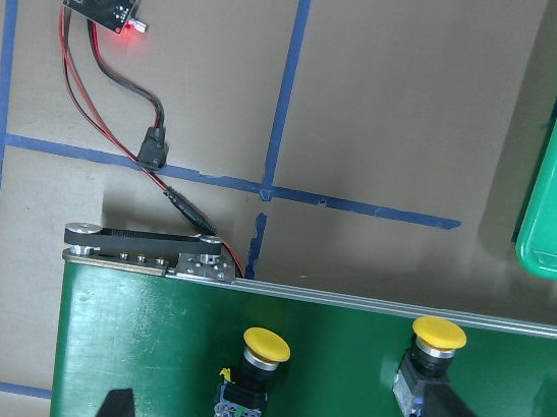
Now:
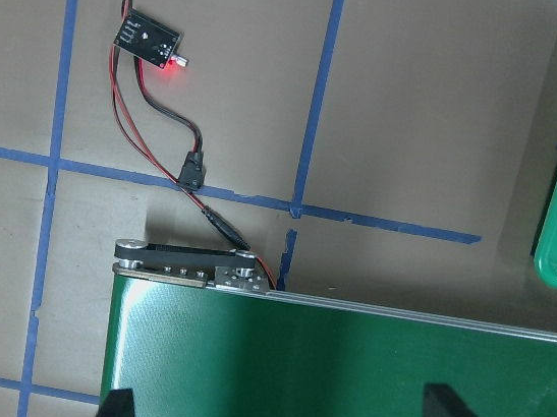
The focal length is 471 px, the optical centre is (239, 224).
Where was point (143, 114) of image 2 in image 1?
[98, 84]
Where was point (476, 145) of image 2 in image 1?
[457, 124]
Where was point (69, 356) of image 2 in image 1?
[22, 349]
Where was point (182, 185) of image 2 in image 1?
[142, 164]
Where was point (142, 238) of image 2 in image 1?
[98, 222]
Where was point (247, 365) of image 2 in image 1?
[211, 359]
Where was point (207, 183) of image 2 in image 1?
[169, 162]
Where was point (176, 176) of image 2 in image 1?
[135, 154]
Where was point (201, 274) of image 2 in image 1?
[160, 261]
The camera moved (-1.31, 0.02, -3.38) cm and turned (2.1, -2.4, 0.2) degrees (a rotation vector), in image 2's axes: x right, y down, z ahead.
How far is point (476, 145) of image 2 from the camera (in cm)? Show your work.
In image 1: (457, 124)
Lens distortion: small
Corrected for the turn = (457, 124) rotated by (-2.1, 2.4, -0.2) degrees = (479, 139)
Shift in y = 139 - 145 = -6 px, too small to triangulate
Depth by eye ~ 45.6 cm
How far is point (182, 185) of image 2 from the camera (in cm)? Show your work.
In image 1: (142, 164)
Lens distortion: small
Corrected for the turn = (142, 164) rotated by (-2.1, 2.4, -0.2) degrees = (163, 182)
Shift in x = 163 - 182 = -19 px
Pixels from centre = 163 - 239 = -76 px
Depth = (focal length * move right - pixels from centre * move ahead) / shift = (471 * (-1.31) - (-76) * (-3.38)) / (-19) = (-617.01 - 256.88) / (-19) = -873.89 / (-19) = 46.0 cm
